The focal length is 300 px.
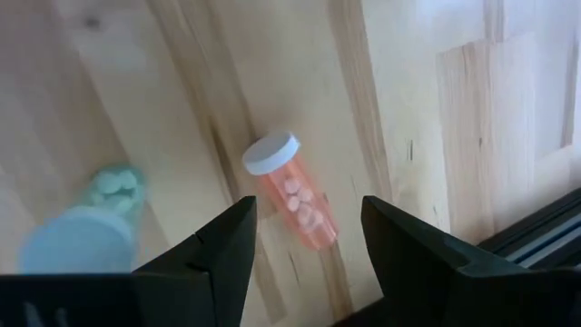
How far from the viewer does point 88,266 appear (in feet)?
0.29

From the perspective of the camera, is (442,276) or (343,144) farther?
(343,144)

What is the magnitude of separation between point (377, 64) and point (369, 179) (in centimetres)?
7.2

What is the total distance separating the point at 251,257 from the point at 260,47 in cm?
10.7

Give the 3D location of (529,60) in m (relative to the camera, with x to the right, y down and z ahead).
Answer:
(0.178, -0.074, 0.215)

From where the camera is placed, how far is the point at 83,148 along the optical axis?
0.14 m

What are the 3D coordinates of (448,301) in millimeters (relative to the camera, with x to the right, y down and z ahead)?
(33, 29, 61)

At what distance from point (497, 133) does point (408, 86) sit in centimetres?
9.3

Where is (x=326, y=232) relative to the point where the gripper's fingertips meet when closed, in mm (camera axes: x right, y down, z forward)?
(14, 28, 84)

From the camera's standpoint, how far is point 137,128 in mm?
144

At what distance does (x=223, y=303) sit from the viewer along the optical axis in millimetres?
66

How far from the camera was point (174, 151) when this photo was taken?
152 millimetres

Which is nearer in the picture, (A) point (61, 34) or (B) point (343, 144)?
(A) point (61, 34)

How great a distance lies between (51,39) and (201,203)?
100 millimetres

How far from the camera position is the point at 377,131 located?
0.19 metres

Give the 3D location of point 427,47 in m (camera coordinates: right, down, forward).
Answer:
(0.088, -0.071, 0.186)

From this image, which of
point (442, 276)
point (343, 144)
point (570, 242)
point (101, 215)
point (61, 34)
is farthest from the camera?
point (570, 242)

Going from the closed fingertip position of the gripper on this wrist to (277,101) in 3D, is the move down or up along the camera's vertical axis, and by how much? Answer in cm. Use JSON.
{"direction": "up", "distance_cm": 5.1}

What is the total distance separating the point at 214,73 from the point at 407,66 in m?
0.12

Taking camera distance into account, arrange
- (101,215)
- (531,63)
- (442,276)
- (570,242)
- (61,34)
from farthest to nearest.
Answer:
(570,242) > (531,63) > (61,34) > (101,215) > (442,276)

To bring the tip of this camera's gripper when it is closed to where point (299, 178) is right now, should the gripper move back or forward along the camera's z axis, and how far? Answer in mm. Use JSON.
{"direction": "forward", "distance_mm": 69}

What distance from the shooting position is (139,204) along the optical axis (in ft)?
0.49

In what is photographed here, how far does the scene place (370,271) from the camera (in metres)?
0.21

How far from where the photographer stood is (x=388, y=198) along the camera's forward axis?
0.20 m

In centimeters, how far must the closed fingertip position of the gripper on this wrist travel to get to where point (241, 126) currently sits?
7.2

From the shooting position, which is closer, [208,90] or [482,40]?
[208,90]

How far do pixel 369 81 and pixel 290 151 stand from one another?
68mm
